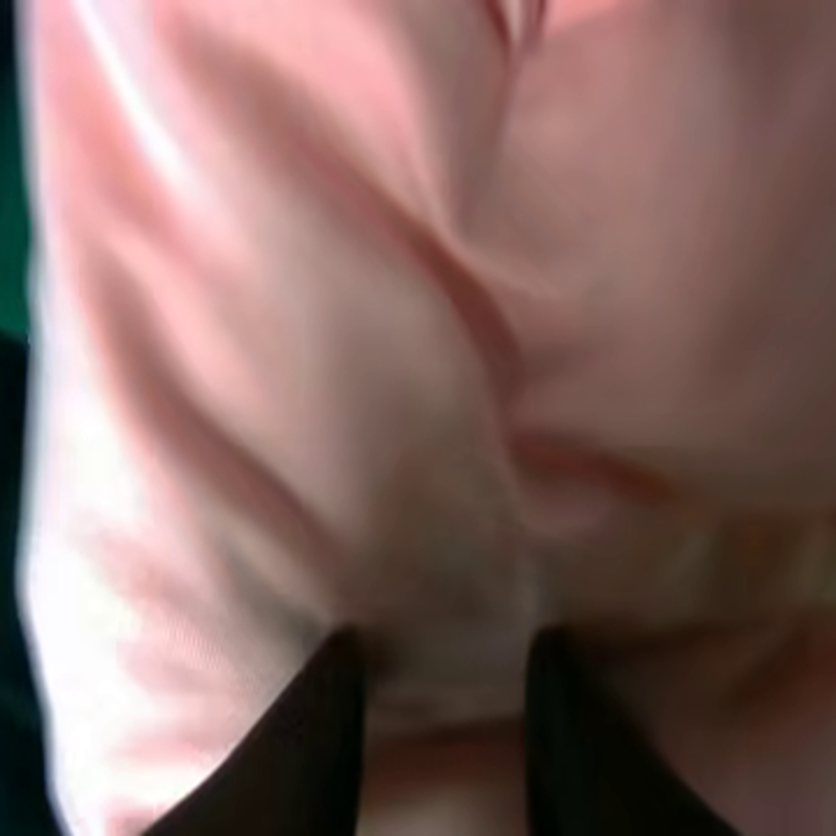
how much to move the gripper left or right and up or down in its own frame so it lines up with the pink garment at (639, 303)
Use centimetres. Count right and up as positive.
2.3, 4.6
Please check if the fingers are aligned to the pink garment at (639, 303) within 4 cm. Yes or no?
No
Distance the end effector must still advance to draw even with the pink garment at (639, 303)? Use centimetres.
1.4
